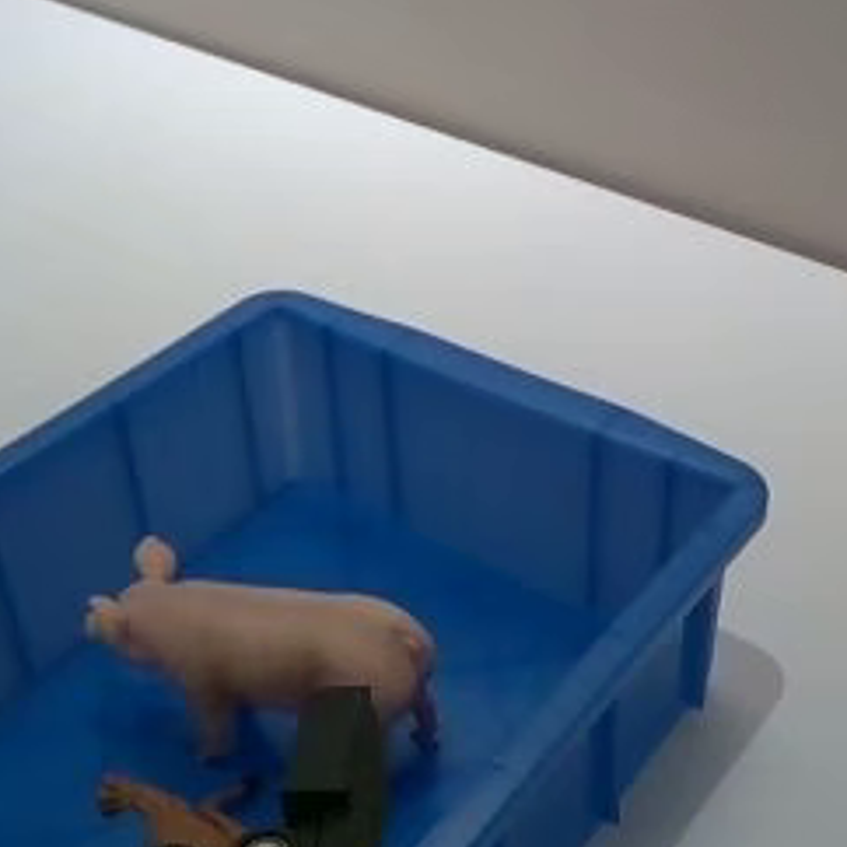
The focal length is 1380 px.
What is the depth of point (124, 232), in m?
0.60
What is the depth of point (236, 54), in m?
0.77
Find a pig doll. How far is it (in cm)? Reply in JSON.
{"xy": [239, 645], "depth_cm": 34.3}
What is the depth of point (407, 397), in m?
0.41
